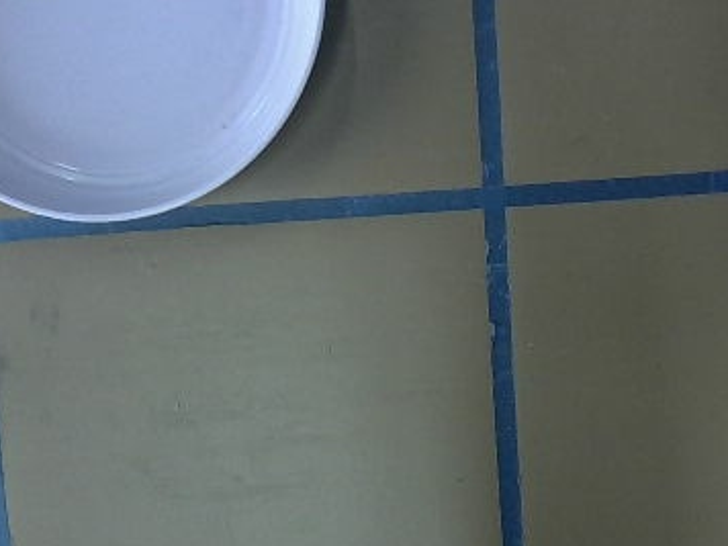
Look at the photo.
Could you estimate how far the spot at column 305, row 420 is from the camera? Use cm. 44.1 cm
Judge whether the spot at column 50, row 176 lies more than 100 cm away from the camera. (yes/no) no
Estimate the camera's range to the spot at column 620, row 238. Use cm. 42.4 cm
